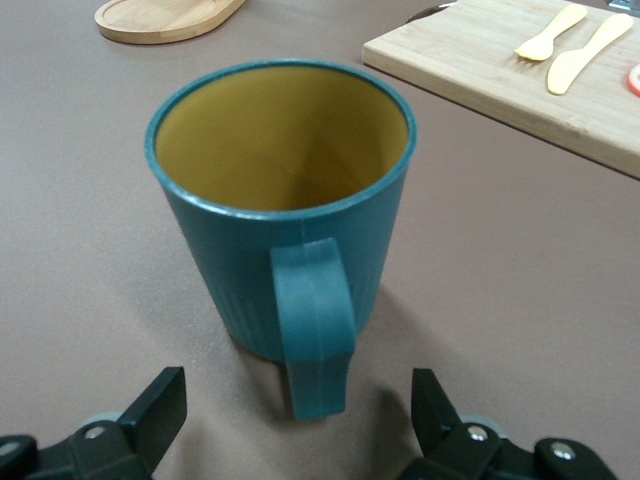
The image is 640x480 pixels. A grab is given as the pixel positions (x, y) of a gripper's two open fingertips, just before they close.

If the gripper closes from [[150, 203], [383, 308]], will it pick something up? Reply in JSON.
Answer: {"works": true}

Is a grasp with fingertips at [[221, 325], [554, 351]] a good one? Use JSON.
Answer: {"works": false, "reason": "off_balance"}

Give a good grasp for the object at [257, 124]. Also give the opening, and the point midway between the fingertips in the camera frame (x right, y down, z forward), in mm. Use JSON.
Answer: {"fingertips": [[159, 194], [407, 248]], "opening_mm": 90, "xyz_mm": [-16, -8, 132]}

